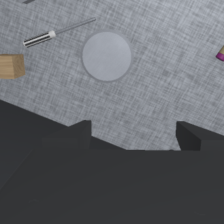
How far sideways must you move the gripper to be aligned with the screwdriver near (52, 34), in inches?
Left: 5.3 inches.
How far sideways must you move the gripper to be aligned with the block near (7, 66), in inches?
Left: 8.3 inches.
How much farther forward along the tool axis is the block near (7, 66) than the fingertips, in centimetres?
19.1 centimetres.
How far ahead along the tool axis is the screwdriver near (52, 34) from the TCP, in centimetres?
21.6 centimetres.
